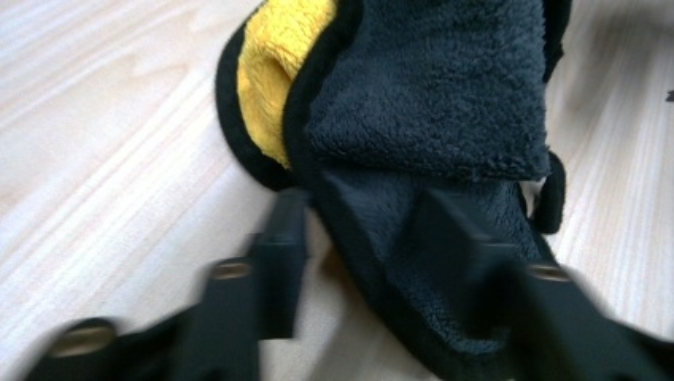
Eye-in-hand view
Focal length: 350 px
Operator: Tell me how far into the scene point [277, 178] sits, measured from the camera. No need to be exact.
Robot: Approx. 14 centimeters
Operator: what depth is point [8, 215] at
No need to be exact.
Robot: Approx. 12 centimeters
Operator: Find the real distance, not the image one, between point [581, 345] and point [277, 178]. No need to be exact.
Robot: Approx. 11 centimeters
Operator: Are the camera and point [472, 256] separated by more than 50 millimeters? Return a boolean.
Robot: True
